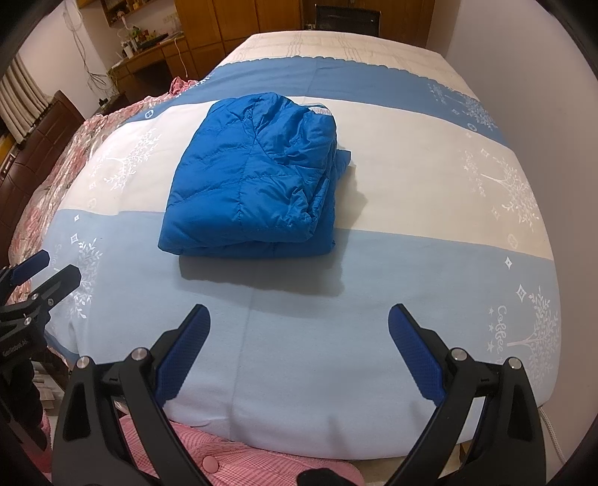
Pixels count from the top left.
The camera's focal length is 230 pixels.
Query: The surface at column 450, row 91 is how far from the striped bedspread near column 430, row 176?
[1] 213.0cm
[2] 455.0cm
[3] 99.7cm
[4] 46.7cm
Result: [4]
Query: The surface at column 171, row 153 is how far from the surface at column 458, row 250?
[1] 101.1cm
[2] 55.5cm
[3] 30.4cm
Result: [2]
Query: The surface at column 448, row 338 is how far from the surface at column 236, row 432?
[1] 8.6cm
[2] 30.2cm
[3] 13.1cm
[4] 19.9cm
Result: [2]
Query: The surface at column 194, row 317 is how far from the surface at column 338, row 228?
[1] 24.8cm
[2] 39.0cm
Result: [1]
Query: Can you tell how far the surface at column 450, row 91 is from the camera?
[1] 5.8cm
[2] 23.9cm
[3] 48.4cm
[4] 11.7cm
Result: [3]
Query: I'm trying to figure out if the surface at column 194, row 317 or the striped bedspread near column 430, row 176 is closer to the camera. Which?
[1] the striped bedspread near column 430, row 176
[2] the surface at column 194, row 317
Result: [2]
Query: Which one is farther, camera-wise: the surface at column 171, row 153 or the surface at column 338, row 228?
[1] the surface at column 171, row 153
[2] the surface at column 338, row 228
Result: [1]
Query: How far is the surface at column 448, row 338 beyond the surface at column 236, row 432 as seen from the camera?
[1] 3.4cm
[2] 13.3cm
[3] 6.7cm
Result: [1]
